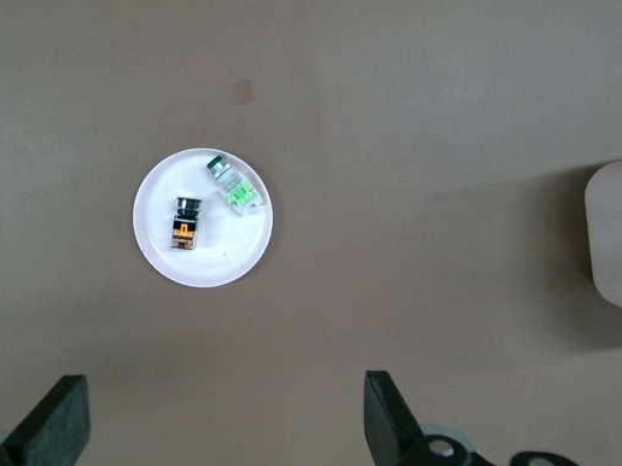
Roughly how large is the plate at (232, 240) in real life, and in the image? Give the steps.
Real size: about 18.5 cm
Edge pixels: (133, 217), (272, 217)
Apparent size = 272 - 133 = 139 px
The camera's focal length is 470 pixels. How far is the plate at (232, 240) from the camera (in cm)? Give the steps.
Depth = focal length * real size / apparent size = 470 * 18.5 / 139 = 62.6 cm
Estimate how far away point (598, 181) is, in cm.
58.5
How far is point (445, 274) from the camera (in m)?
0.638
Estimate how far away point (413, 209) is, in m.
0.634
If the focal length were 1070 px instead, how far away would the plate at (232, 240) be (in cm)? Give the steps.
Depth = focal length * real size / apparent size = 1070 * 18.5 / 139 = 142.4 cm
